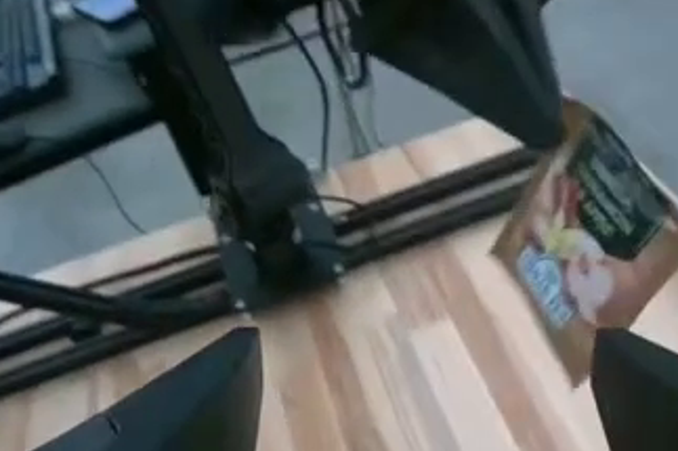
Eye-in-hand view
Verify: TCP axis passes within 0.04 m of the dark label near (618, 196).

No

